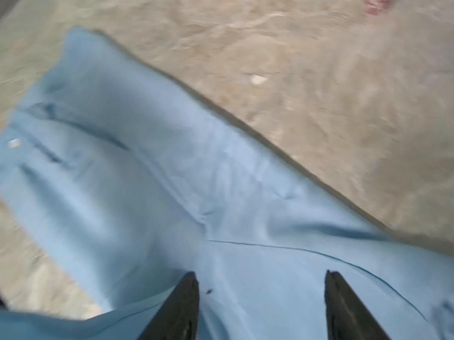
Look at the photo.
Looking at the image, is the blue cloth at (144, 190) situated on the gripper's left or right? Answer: Left.
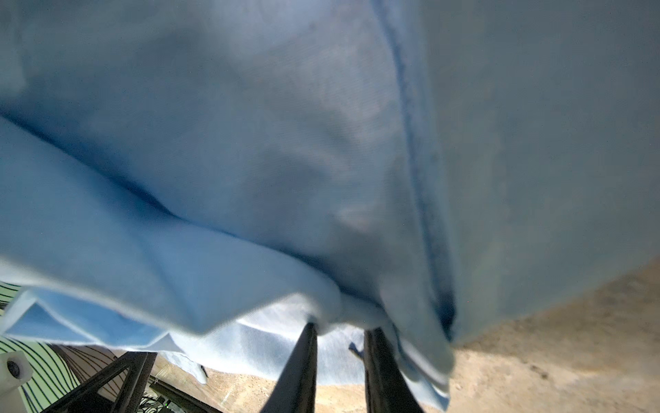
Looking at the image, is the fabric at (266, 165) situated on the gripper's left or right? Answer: Left.
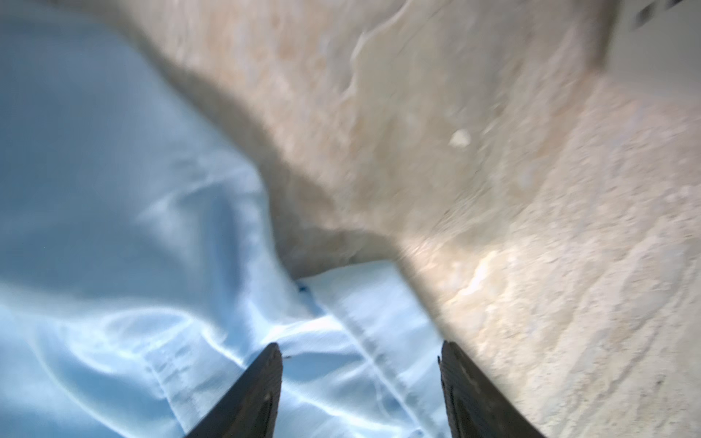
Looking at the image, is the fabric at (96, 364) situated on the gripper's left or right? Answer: Left.
